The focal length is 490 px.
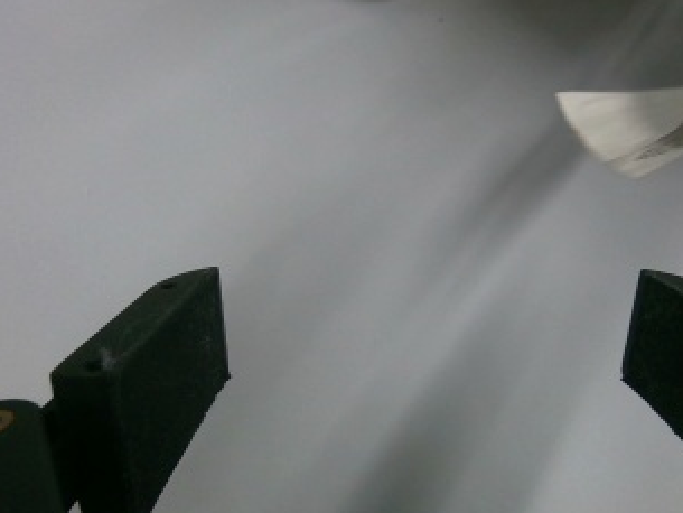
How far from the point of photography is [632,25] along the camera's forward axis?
0.738 feet

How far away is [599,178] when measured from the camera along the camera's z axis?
0.19 meters

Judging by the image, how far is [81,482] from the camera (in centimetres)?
6.8

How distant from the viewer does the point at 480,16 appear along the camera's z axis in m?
0.22

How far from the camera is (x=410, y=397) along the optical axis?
0.495 feet

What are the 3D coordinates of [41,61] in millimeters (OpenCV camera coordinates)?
(-118, -77, 203)

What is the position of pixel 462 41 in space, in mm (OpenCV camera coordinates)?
(55, -97, 216)

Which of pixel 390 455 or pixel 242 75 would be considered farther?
pixel 242 75

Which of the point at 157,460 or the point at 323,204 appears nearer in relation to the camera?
the point at 157,460

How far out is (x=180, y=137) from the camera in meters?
0.19

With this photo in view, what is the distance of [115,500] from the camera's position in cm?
6.8

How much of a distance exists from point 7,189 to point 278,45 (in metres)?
0.12

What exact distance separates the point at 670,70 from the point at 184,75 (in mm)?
217

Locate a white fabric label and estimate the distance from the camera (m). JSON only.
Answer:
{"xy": [657, 124], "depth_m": 0.199}

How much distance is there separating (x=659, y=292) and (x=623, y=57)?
181mm

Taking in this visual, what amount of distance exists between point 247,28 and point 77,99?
7.4 centimetres

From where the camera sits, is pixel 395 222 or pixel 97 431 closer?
pixel 97 431

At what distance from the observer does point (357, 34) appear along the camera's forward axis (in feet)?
0.71
